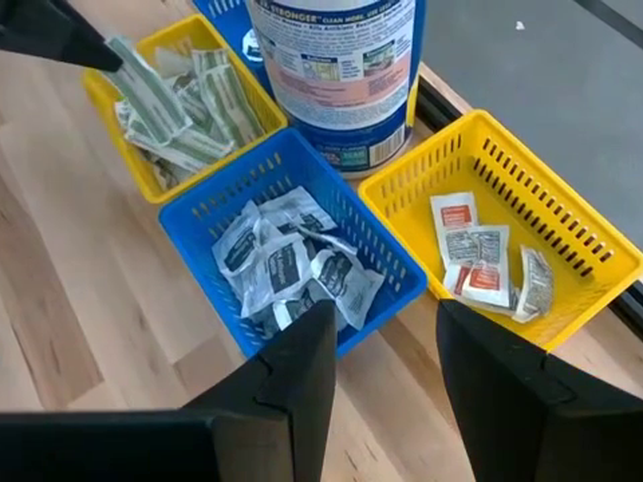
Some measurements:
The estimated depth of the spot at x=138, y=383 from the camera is 31.1 centimeters.
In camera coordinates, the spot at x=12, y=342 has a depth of 33.5 centimeters.
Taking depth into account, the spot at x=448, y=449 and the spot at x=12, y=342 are 32.2 centimeters apart.
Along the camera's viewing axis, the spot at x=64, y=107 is 42.5 centimeters out.
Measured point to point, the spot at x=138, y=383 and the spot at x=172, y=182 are 15.1 centimeters apart.
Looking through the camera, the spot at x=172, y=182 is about 34.7 centimeters away.
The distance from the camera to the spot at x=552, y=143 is 132.2 centimeters.
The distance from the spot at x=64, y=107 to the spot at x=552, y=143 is 134.0 centimeters.
